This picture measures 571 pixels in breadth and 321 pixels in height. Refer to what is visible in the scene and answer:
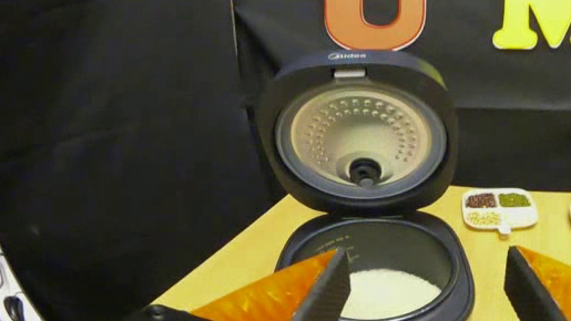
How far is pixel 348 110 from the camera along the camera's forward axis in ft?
1.32

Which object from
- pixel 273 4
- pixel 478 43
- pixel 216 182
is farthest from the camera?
pixel 216 182

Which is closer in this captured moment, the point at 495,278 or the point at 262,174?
the point at 495,278

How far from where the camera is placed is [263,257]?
648 millimetres

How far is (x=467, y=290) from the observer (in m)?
0.32

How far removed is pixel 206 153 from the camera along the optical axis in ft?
3.39

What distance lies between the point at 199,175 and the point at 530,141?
0.92m

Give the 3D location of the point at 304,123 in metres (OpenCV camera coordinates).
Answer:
(0.022, -0.049, 0.418)

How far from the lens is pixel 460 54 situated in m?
0.72

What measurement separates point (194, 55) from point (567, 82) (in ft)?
3.20

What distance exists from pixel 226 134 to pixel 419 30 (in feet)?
2.10

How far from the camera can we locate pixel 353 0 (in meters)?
0.79

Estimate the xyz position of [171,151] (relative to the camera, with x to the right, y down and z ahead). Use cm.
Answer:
(-32.9, -1.6, 96.6)

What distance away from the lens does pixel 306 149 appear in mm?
444

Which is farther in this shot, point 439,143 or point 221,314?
point 439,143

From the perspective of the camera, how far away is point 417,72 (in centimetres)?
31.8

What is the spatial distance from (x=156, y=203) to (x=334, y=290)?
933 mm

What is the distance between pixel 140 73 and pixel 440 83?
78.2 cm

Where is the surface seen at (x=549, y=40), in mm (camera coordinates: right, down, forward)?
(583, -309, 592)

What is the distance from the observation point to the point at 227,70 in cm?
100.6

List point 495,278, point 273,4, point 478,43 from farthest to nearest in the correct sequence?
point 273,4 > point 478,43 > point 495,278

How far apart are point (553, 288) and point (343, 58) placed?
302 millimetres

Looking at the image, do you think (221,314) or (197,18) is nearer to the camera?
(221,314)
